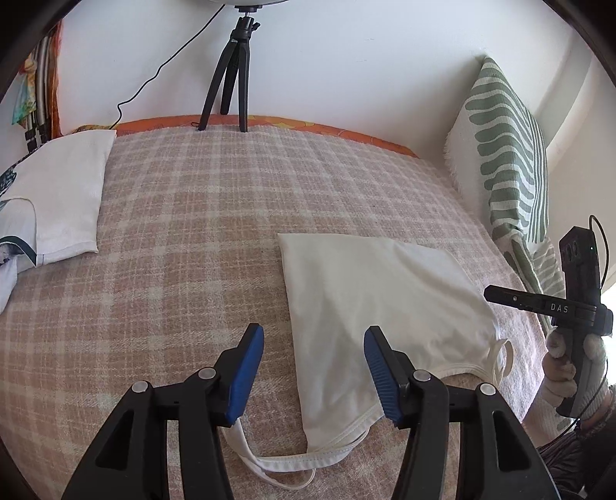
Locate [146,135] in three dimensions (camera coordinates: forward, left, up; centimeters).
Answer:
(26.3, 26.0, 20.7)

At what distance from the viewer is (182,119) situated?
327 mm

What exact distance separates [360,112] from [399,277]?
0.445m

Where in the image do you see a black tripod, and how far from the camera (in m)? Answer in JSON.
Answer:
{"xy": [231, 73], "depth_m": 0.283}

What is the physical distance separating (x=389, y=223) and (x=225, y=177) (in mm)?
207

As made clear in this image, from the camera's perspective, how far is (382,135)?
527mm

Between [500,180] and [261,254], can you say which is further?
[500,180]

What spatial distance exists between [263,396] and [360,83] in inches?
21.90

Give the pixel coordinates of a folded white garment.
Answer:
(58, 200)

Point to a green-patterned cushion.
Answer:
(504, 162)

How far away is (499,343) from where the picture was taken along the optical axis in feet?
0.600

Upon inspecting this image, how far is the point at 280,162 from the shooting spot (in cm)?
29.4

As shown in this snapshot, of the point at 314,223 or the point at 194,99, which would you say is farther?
the point at 194,99

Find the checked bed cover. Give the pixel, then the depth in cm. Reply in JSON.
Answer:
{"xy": [200, 231], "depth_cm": 19.2}

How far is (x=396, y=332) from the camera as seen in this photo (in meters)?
0.165

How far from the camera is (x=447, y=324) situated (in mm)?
186

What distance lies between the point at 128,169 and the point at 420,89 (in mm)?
621

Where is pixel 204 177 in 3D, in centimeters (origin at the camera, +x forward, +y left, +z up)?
(23.5, 12.1, 10.0)

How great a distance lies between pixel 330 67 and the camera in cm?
34.4

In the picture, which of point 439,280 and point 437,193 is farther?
point 437,193

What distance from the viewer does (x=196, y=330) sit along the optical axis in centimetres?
14.4
